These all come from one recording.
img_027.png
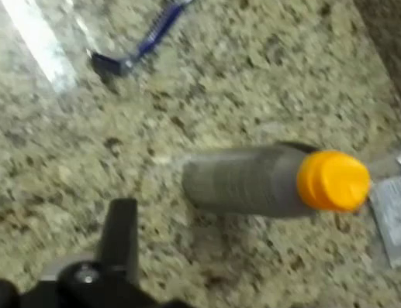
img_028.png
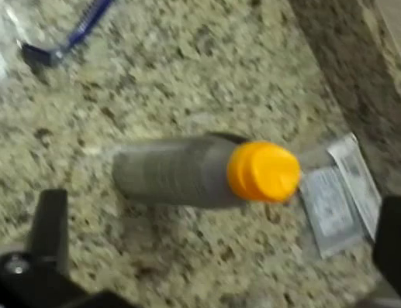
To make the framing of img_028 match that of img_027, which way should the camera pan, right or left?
Left.
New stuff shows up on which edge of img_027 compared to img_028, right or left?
Left.
